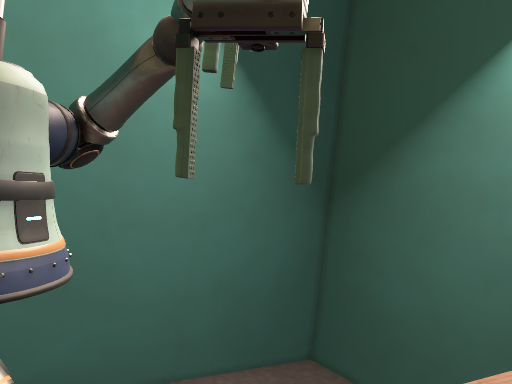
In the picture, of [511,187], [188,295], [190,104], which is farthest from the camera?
[188,295]

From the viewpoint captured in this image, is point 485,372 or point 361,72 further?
point 361,72

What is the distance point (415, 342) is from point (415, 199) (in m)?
0.668

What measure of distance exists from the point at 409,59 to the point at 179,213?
136.3 centimetres

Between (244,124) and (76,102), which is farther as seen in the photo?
(244,124)

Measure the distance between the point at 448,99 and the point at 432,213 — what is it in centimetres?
52.7

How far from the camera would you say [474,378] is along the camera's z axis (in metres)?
1.980

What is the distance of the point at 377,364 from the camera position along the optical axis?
238.7 cm

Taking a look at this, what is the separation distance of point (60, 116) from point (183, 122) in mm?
534

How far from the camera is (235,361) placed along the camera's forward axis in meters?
2.473

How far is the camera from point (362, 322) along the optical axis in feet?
8.158

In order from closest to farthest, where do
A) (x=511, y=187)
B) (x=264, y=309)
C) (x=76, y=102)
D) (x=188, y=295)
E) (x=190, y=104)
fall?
(x=190, y=104) < (x=76, y=102) < (x=511, y=187) < (x=188, y=295) < (x=264, y=309)

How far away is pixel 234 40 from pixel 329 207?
242.6 centimetres

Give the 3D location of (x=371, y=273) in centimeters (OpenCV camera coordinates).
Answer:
(59.6, 42.1, 246.4)

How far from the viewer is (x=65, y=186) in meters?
1.920

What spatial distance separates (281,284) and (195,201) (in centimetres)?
71.6

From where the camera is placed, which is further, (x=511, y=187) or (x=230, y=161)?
(x=230, y=161)

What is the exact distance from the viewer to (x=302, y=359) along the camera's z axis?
2744 millimetres

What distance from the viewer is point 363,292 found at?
249.7 centimetres

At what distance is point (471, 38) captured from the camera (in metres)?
2.114

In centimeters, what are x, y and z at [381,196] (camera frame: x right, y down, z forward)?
(64.5, 2.3, 245.1)

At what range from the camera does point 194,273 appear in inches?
90.23

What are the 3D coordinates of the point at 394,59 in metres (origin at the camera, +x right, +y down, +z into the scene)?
(0.712, -0.681, 2.454)
